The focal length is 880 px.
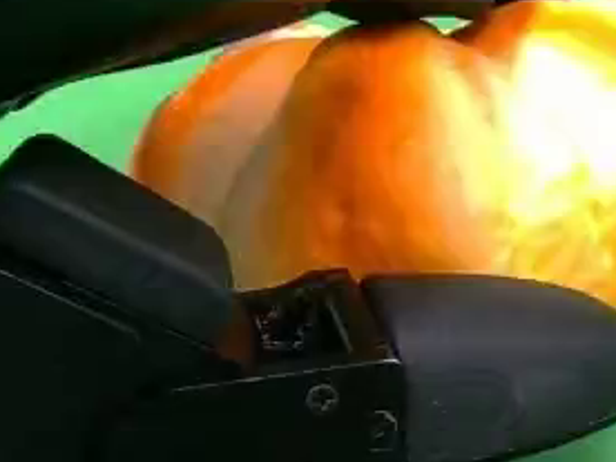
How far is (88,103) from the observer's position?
262 millimetres

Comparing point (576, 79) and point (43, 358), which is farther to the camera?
point (576, 79)

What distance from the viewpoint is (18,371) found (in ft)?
0.260

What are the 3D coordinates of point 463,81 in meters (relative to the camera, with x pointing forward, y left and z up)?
(0.115, -0.021, 0.020)

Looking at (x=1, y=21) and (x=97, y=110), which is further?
(x=97, y=110)

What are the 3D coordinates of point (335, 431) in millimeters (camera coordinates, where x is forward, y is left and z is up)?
(84, -3, -19)

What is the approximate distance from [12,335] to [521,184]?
6.5 centimetres

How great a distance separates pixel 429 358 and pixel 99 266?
3.2 cm

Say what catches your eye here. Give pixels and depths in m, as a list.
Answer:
- roll [451,159]: 0.110 m

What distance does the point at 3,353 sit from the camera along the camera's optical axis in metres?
0.079

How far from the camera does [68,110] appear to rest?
26.1cm

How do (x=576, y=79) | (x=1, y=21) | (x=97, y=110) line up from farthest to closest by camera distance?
(x=97, y=110) → (x=576, y=79) → (x=1, y=21)

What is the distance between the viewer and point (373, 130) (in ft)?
0.368

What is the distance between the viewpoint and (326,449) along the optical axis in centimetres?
8.4

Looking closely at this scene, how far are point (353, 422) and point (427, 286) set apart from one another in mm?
18

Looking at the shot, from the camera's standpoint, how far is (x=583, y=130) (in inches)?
4.73

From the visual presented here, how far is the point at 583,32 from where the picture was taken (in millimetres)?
128

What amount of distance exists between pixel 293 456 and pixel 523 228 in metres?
0.045
